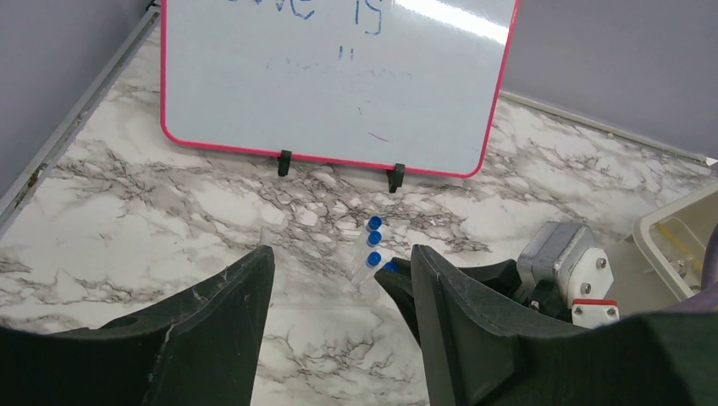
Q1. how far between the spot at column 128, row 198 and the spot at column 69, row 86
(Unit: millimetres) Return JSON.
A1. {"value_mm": 195}

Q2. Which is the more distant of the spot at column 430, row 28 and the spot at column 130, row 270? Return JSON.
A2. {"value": "spot at column 430, row 28"}

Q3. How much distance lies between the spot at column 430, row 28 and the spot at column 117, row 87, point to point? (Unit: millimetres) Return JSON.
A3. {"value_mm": 414}

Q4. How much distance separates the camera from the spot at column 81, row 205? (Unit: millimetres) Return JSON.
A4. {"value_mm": 396}

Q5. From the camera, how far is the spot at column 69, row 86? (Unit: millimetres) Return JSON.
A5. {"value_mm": 471}

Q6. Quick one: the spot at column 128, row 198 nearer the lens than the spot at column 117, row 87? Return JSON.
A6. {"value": true}

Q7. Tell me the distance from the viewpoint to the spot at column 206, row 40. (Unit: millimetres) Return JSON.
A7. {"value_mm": 414}

